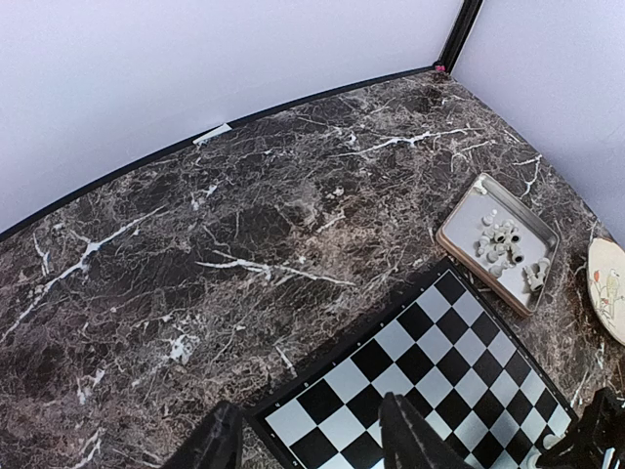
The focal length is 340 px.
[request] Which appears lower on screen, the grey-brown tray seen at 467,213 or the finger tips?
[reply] the finger tips
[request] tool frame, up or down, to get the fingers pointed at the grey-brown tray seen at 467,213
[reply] down
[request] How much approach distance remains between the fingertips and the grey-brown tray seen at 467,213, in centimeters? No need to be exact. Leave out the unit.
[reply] 34
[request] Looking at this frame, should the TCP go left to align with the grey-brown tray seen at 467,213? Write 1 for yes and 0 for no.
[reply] 0
